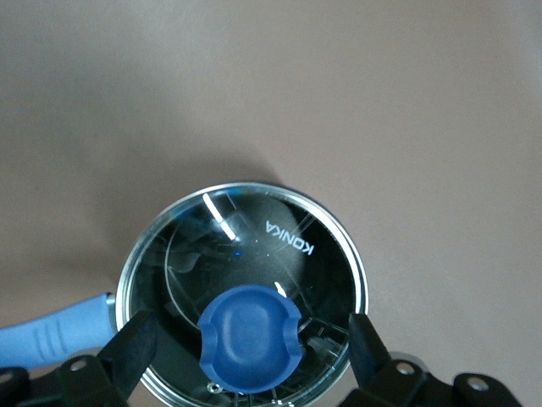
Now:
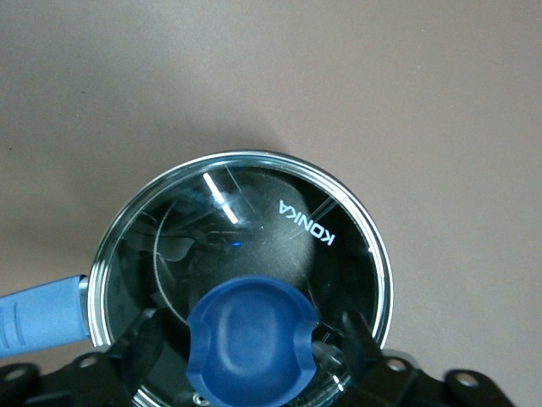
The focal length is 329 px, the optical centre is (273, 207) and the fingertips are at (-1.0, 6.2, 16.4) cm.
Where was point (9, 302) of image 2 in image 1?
[52, 319]
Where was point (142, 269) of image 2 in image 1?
[156, 282]
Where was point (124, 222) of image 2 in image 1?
[142, 248]
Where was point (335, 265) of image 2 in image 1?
[324, 268]
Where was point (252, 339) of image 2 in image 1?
[250, 335]
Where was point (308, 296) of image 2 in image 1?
[298, 297]
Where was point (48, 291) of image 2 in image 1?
[82, 308]
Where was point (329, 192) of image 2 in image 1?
[308, 211]
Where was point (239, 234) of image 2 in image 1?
[237, 246]
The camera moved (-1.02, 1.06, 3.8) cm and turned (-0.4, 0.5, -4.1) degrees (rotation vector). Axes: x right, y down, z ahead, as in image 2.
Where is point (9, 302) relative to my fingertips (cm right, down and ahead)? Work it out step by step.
Match in image 1: (52, 319)
Lens distortion: small
Without the rotation = (52, 319) rotated by (0.4, -0.5, 4.1) degrees = (41, 301)
Shift in x = 41 - 9 = 32 px
Pixels from centre = 41 - 273 = -232 px
Depth = (focal length * move right - pixels from centre * move ahead) / shift = (329 * (-1.02) - (-232) * 3.8) / 32 = (-335.58 - (-881.6)) / 32 = 546.02 / 32 = 17.1 cm
Right of the camera ~ -13.9 cm
Down from the camera ~ 5.0 cm
Offset = (right, down, depth) - fingertips = (-13.9, 5.0, 17.1) - (-1.0, 6.2, 16.4) = (-12.9, -1.2, 0.7) cm
Between the fingers? no
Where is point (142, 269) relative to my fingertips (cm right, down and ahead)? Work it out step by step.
Match in image 1: (156, 282)
Lens distortion: small
Without the rotation = (156, 282) rotated by (0.4, -0.5, 4.1) degrees = (148, 271)
Shift in x = 148 - 142 = 6 px, too small to triangulate
Depth ~ 19.2 cm
Right of the camera = (x - centre x) * depth / focal length = (142 - 273) * 19.2 / 329 = -7.6 cm
Down from the camera = (y - centre y) * depth / focal length = (269 - 207) * 19.2 / 329 = 3.6 cm
Offset = (right, down, depth) - fingertips = (-7.6, 3.6, 19.2) - (-1.0, 6.2, 16.4) = (-6.6, -2.6, 2.8) cm
Between the fingers? no
